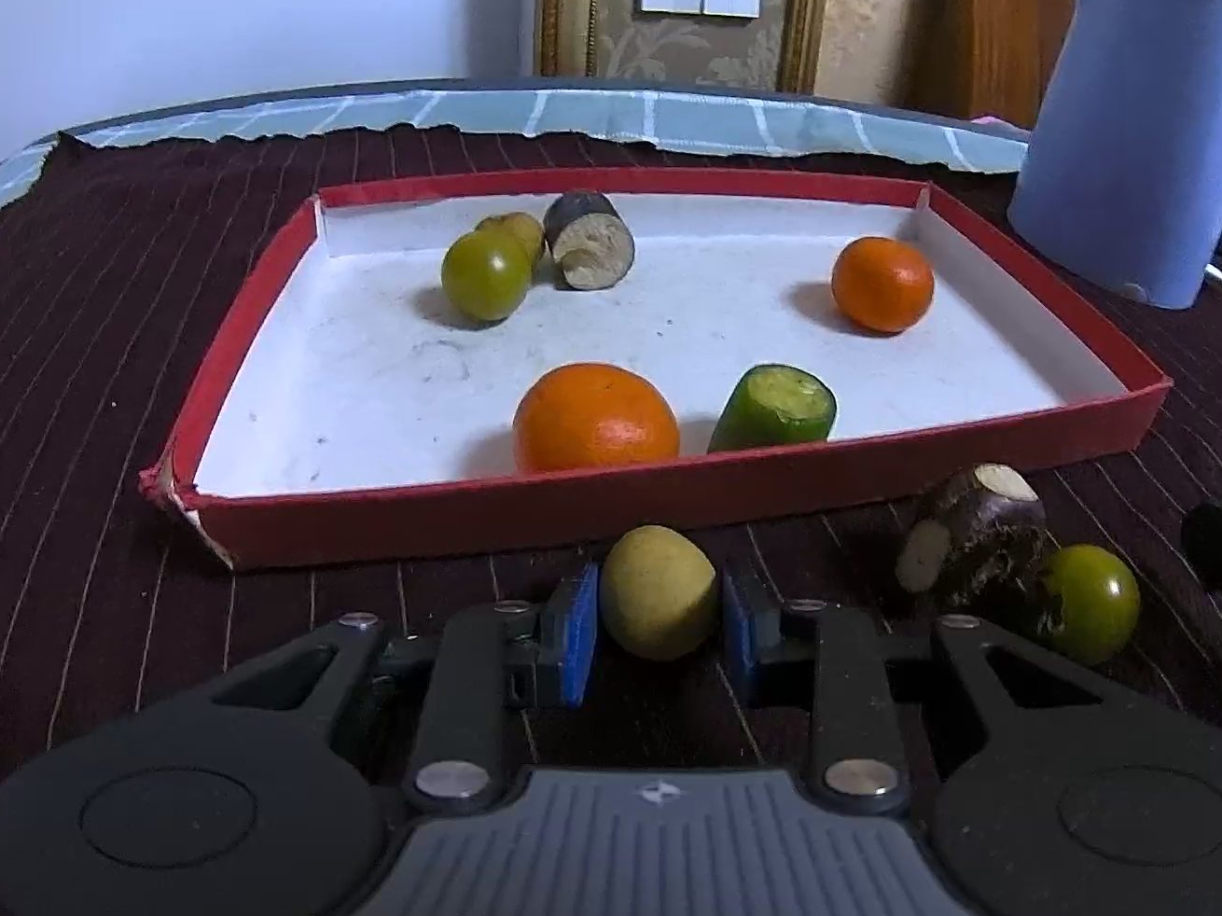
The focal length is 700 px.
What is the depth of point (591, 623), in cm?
12.7
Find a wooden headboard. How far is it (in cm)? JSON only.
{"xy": [1004, 15], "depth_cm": 88.9}
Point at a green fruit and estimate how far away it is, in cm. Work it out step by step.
Pixel: (486, 267)
Edge pixels: (454, 306), (519, 241)
Apparent span = sqrt((519 - 454)^2 + (306 - 241)^2) = 92 px
True span ≈ 3.3 cm
Depth = focal length * true span / apparent span = 700 * 3.3 / 92 = 25.1 cm
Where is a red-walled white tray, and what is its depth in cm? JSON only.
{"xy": [346, 414], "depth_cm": 20.7}
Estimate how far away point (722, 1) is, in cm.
81.0
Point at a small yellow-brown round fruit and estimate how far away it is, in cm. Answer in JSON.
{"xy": [657, 595], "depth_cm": 13.5}
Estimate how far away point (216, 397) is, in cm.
17.1
